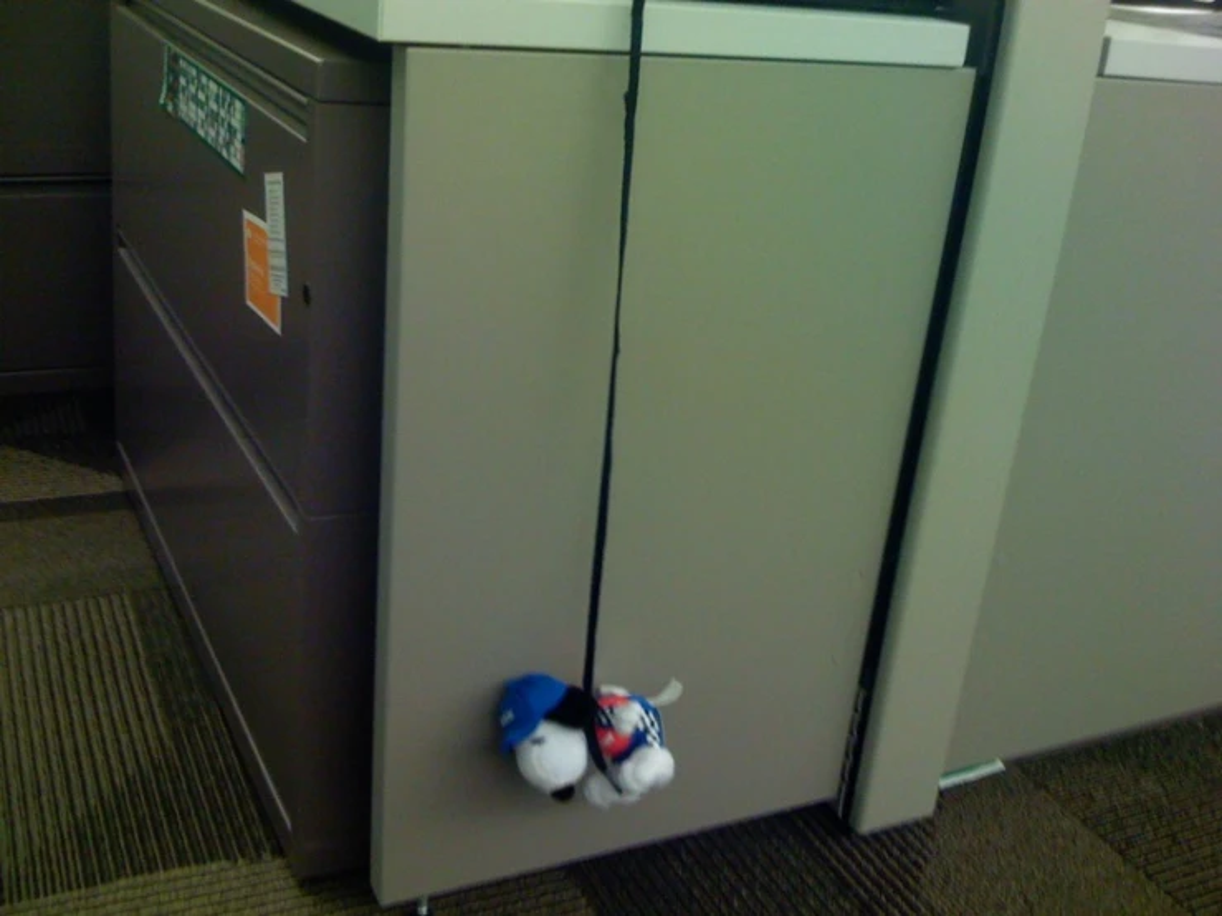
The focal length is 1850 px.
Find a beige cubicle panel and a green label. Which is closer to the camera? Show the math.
Beige cubicle panel: pixel (698, 425), depth ≈ 152.4 cm
Green label: pixel (205, 106), depth ≈ 168.1 cm
Compare the depths: 152.4 < 168.1
Closer to the camera: beige cubicle panel
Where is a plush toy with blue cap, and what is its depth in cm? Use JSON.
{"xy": [587, 739], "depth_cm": 154.2}
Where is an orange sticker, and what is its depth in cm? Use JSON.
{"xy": [258, 270], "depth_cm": 157.9}
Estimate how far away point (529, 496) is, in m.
1.491
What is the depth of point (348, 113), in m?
1.399
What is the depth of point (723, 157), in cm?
143.2
